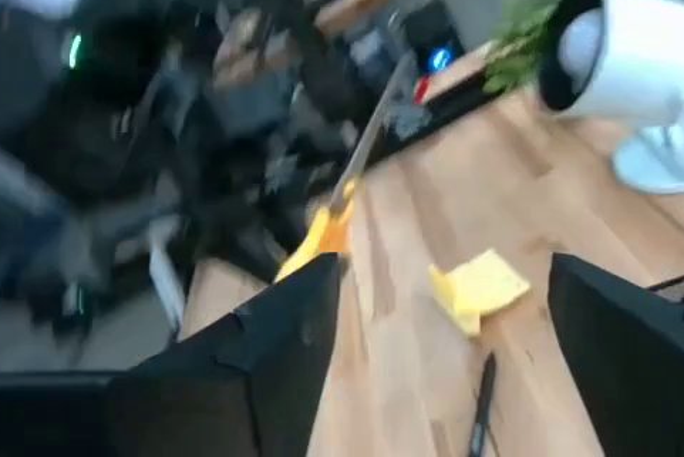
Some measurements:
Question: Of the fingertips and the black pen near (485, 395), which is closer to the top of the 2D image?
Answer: the fingertips

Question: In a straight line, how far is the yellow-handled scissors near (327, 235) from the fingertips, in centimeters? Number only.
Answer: 17.4

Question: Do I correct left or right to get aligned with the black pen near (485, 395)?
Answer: right

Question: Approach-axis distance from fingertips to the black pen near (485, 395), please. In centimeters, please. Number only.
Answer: 19.4

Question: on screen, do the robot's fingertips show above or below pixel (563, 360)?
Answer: above

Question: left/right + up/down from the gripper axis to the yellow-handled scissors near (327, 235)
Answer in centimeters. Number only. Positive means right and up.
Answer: -5.9, -6.2

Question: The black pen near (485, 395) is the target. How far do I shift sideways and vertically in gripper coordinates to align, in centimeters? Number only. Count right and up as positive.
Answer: 5.0, -22.3

